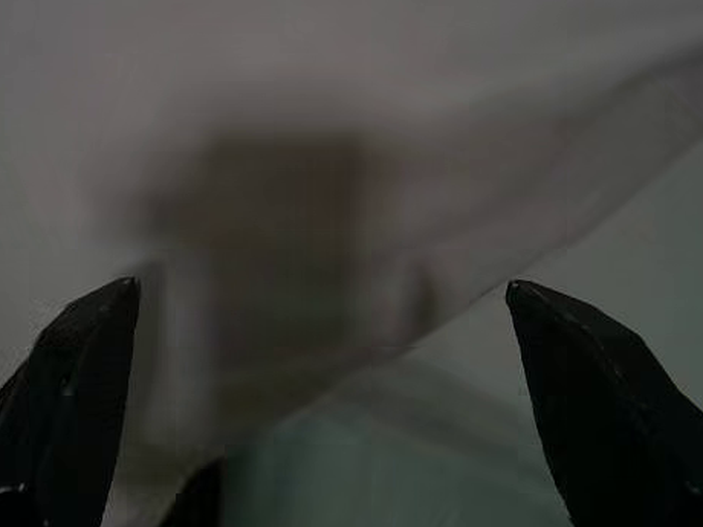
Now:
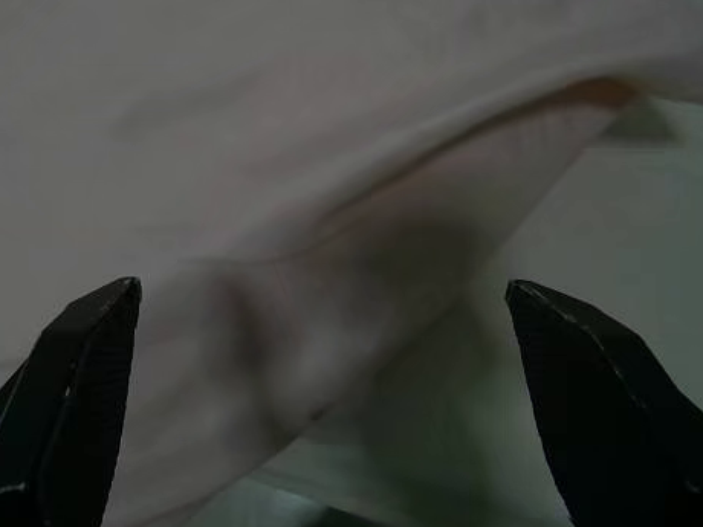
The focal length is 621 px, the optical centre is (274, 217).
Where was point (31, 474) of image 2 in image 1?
on the gripper
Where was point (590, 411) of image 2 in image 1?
on the gripper
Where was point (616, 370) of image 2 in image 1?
on the gripper
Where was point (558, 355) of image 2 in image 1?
on the gripper
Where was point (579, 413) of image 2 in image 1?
on the gripper
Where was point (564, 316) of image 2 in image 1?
on the gripper
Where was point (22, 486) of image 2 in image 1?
on the gripper
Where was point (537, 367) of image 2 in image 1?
on the gripper
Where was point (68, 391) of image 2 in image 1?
on the gripper
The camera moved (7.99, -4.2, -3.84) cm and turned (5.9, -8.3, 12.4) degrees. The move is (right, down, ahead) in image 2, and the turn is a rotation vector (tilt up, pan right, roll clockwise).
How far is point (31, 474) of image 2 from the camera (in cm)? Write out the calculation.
Same point in image 1: it moves with the camera, so can't triangulate
Depth ≈ 6.7 cm
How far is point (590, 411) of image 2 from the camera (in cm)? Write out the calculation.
Same point in image 1: it moves with the camera, so can't triangulate
Depth ≈ 8.3 cm
